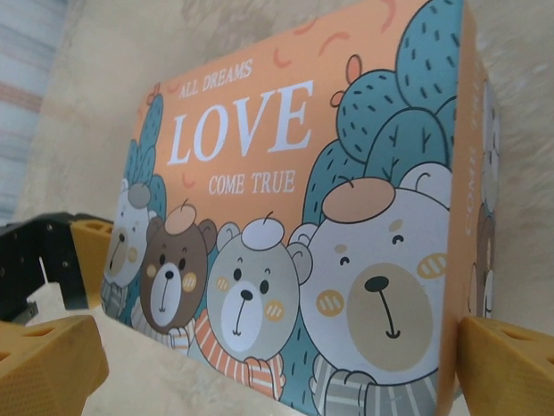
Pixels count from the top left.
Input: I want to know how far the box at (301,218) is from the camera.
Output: 110 mm
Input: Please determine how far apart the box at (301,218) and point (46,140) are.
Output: 641 mm
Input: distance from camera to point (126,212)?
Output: 182 mm
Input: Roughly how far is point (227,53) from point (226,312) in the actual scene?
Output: 230 mm
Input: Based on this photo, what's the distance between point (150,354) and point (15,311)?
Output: 112 mm
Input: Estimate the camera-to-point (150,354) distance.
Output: 279 mm
